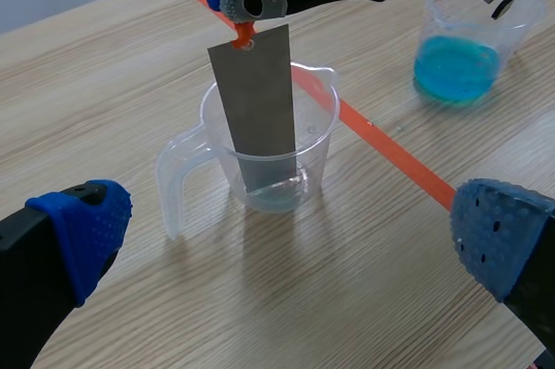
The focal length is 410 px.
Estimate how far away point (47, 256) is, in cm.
8.6
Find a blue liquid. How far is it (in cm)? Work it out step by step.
Pixel: (456, 69)
Endpoints: (417, 56), (493, 82)
Size in pixels = √((493 - 417)² + (82 - 56)²) = 80 px
Actual size ≈ 7.2 cm
Depth = focal length × actual size / size in pixels = 410 × 7.2 / 80 = 36.9 cm
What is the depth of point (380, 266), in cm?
29.3
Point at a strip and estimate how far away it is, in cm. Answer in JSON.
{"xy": [407, 164], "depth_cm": 34.7}
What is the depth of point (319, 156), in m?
0.275
